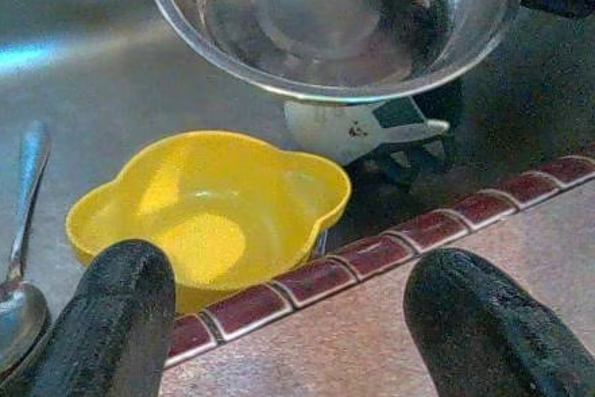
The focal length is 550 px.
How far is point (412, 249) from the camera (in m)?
0.15
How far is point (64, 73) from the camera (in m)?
0.39
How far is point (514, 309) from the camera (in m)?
0.08
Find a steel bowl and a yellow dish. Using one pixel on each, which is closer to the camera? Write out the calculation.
Steel bowl: pixel (328, 7), depth ≈ 22.5 cm
Yellow dish: pixel (236, 208), depth ≈ 29.5 cm
Compare the depths: 22.5 < 29.5
Closer: steel bowl
